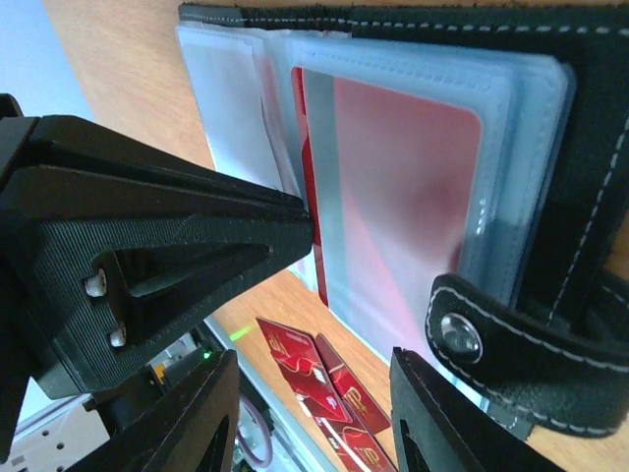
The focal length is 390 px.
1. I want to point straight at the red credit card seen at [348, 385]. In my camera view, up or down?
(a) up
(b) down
(b) down
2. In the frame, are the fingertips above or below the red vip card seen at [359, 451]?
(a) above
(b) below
(a) above
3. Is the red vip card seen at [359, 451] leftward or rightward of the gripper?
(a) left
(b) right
(b) right
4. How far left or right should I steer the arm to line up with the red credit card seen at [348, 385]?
0.017m right.
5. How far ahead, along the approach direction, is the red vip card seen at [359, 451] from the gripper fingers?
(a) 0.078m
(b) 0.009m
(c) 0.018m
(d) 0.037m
(a) 0.078m
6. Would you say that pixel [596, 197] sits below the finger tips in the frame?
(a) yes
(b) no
(b) no
